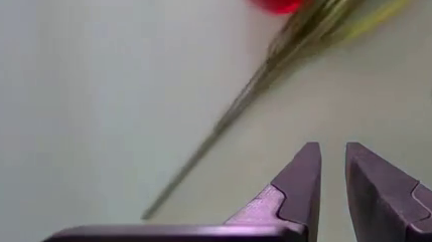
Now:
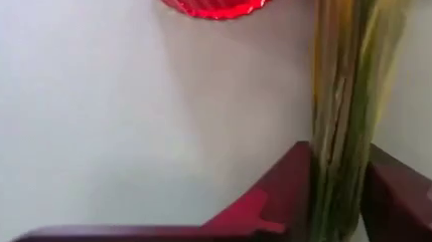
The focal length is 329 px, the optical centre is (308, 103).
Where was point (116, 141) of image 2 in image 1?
[216, 65]
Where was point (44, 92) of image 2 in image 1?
[189, 37]
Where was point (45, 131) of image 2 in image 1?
[187, 55]
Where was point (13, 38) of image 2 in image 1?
[179, 9]
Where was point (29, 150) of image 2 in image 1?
[180, 63]
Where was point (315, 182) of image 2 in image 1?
moved
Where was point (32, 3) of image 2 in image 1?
out of view
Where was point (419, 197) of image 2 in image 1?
on the gripper
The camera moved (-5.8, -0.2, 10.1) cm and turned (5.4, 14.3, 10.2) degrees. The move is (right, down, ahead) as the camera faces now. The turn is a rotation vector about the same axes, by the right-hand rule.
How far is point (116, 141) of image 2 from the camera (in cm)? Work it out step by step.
Same point in image 1: (216, 65)
Lens distortion: small
Without the rotation = (216, 65) rotated by (-5.4, -14.3, -10.2) degrees = (116, 120)
Shift in y = 120 − 141 = -21 px
Pixels from centre = 120 − 103 = 17 px
Depth = (focal length × move down − pixels from centre × move ahead) / shift = (329 × (-0.2) − 17 × 10.1) / (-21) = (-65.8 − 171.7) / (-21) = -237.5 / (-21) = 11.3 cm
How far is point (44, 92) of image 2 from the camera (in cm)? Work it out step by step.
Same point in image 1: (189, 37)
Lens distortion: small
Without the rotation = (189, 37) rotated by (-5.4, -14.3, -10.2) degrees = (78, 95)
Shift in x = 78 − 44 = 34 px
Pixels from centre = 78 − 308 = -230 px
Depth = (focal length × move right − pixels from centre × move ahead) / shift = (329 × (-5.8) − (-230) × 10.1) / 34 = (-1908.2 − (-2323)) / 34 = 414.8 / 34 = 12.2 cm
